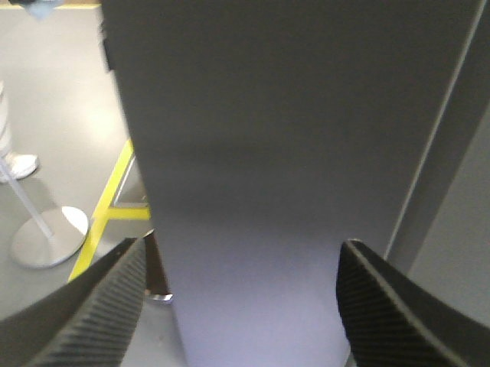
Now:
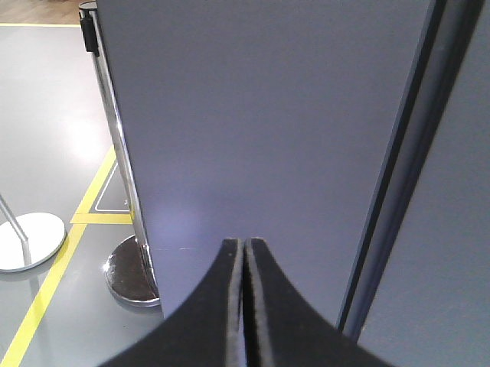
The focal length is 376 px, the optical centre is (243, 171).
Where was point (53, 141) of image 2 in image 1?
[71, 132]
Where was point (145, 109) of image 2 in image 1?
[164, 160]
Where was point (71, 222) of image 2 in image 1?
[93, 216]
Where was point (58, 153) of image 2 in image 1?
[77, 145]
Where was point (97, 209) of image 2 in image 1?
[117, 203]
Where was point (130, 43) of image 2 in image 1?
[150, 106]
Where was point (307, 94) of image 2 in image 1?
[319, 148]
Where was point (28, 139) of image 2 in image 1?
[48, 131]
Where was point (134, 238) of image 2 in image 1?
[153, 233]
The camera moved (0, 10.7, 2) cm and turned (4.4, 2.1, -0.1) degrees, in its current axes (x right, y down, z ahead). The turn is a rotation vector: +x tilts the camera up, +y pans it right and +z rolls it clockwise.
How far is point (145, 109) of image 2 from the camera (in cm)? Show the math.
Same point in image 1: (164, 160)
Lens distortion: small
With the camera's turn undone = (164, 160) rotated by (-4.4, -2.1, 0.1) degrees = (149, 189)
Parallax in y = 189 − 109 = 80 px
Pixels from centre = 189 − 171 = 18 px
Depth = (focal length × move down − pixels from centre × move ahead) ÷ parallax = (376 × 10.7 − 18 × 2) ÷ 80 = (4023.2 − 36) ÷ 80 = 3987.2 ÷ 80 = 49.8 cm
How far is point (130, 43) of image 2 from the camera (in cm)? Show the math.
Same point in image 1: (150, 106)
Lens distortion: small
With the camera's turn undone = (150, 106) rotated by (-4.4, -2.1, 0.1) degrees = (136, 135)
Parallax in y = 135 − 43 = 92 px
Pixels from centre = 135 − 171 = -36 px
Depth = (focal length × move down − pixels from centre × move ahead) ÷ parallax = (376 × 10.7 − (-36) × 2) ÷ 92 = (4023.2 − (-72)) ÷ 92 = 4095.2 ÷ 92 = 44.5 cm
